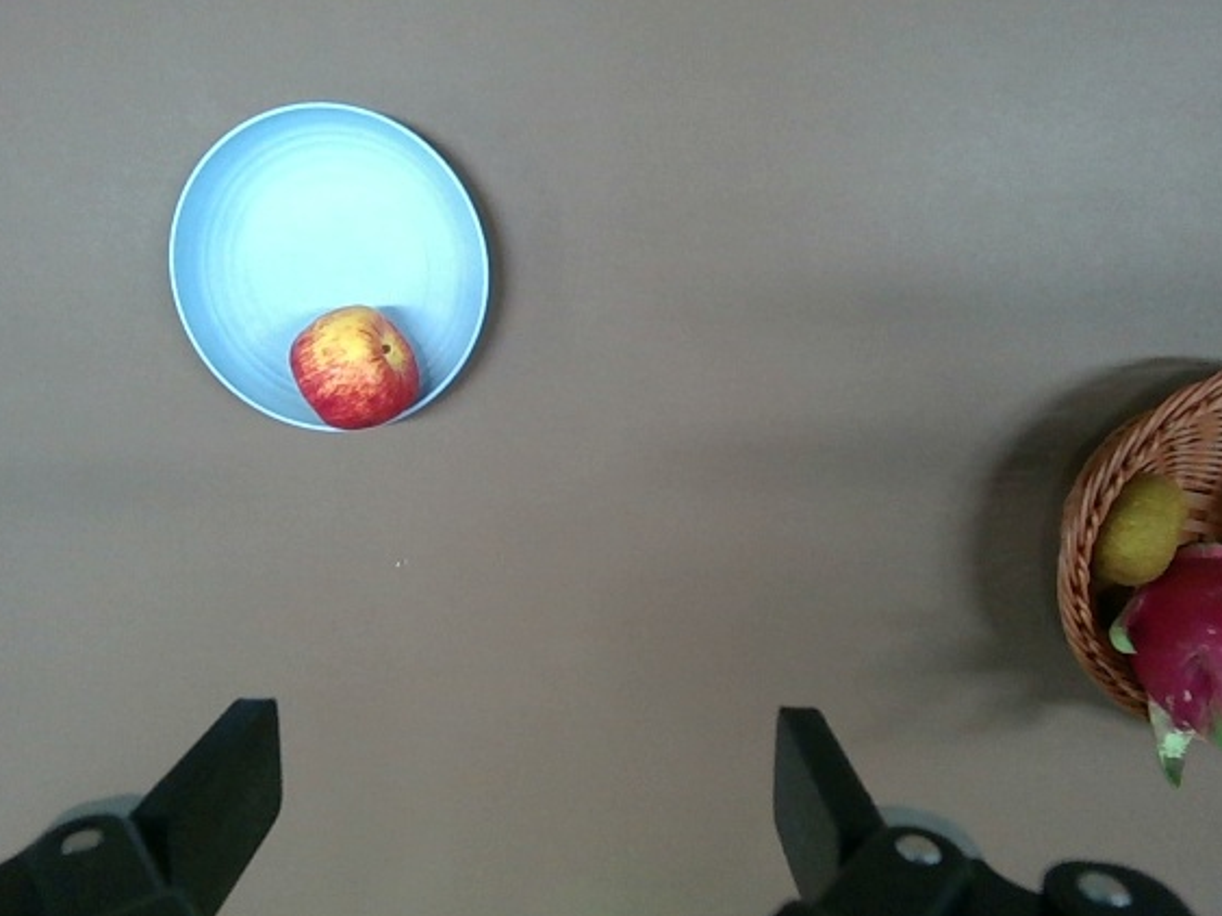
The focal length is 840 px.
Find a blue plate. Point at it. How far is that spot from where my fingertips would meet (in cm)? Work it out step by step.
Where the fingertips would meet: at (529, 755), depth: about 16.4 cm
Blue plate: at (317, 209), depth: about 52.6 cm
Ahead = object depth - fingertip depth = 52.6 - 16.4 = 36.2 cm
Right of the fingertips: about -15.5 cm
Down from the fingertips: about -20.5 cm
Distance = sqrt(ahead^2 + right^2 + down^2) = sqrt(36.2^2 + (-15.5)^2 + (-20.5)^2) = 44.4 cm
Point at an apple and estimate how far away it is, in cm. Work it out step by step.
Position in the image: (354, 367)
Edge pixels: (328, 312), (382, 421)
Size in pixels = sqrt((382 - 328)^2 + (421 - 312)^2) = 122 px
Physical size: about 7.0 cm
Depth = focal length * physical size / size in pixels = 840 * 7.0 / 122 = 48.2 cm
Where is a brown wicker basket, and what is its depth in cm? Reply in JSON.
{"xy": [1205, 437], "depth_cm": 52.7}
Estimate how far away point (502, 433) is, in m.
0.56
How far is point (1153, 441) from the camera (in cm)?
48.2
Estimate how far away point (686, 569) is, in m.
0.58
